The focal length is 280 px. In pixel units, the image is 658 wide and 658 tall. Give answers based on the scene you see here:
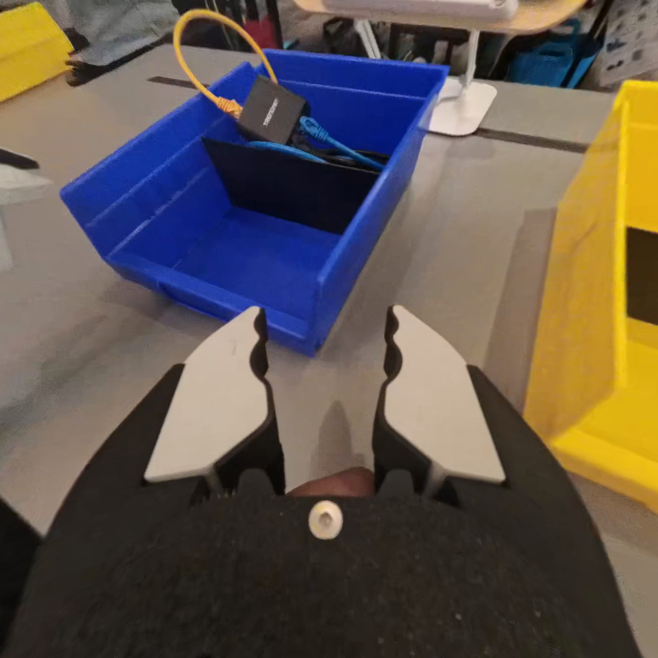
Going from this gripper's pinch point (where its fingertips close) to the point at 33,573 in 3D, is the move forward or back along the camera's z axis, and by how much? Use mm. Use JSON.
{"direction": "back", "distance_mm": 97}

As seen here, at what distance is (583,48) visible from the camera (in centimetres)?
115.3

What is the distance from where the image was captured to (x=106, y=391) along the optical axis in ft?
0.754

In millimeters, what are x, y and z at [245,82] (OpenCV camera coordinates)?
(-91, -269, 300)

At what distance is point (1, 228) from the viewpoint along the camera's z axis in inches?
6.64

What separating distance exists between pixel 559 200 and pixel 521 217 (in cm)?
5.4

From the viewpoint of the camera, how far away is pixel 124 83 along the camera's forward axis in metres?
0.558

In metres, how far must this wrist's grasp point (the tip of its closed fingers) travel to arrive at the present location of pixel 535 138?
0.434

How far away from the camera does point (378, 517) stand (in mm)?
49

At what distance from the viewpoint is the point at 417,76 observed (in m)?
0.273

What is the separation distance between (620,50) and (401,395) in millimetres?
2499

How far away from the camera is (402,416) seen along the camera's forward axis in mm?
73

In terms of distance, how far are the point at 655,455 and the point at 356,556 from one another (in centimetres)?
25.5

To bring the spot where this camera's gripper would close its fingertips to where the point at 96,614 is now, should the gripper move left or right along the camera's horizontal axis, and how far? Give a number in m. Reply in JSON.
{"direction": "left", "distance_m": 0.032}

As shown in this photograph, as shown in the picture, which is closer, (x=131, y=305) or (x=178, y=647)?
(x=178, y=647)

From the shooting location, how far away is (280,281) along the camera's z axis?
10.87 inches

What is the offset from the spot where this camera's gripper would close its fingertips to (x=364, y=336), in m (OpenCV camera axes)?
(0.031, 0.017, 0.098)

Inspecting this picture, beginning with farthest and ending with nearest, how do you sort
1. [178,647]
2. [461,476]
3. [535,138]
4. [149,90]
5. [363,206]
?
[149,90] → [535,138] → [363,206] → [461,476] → [178,647]

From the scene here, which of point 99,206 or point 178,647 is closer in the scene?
point 178,647

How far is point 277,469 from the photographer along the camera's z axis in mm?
192

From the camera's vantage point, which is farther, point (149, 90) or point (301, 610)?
point (149, 90)

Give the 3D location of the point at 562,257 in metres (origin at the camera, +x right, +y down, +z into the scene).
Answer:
(0.191, -0.059, 0.226)

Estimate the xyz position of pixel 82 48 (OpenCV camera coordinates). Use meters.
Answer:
(-0.655, -0.746, 0.733)

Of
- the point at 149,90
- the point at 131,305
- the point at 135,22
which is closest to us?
the point at 131,305

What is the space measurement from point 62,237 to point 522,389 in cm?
50.6

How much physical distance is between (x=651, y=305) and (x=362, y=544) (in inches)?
11.85

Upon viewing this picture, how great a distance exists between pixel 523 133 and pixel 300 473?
502 mm
